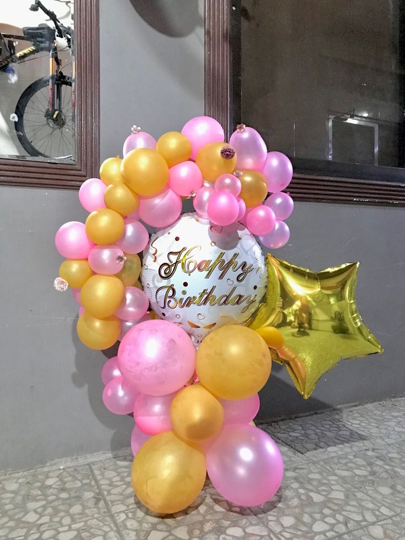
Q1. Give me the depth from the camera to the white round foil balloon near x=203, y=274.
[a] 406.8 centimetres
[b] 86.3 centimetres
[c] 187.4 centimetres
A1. [c] 187.4 centimetres

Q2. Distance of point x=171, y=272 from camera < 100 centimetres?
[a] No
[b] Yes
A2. [a] No

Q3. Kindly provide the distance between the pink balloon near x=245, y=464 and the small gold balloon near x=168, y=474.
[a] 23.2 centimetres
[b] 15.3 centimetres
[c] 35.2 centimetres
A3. [a] 23.2 centimetres

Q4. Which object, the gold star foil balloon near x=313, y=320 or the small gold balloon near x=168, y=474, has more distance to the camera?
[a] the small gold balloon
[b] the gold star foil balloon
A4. [b] the gold star foil balloon

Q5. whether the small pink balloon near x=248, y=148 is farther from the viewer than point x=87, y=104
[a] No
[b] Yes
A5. [a] No

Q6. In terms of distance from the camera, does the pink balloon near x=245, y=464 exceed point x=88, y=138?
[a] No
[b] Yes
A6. [a] No

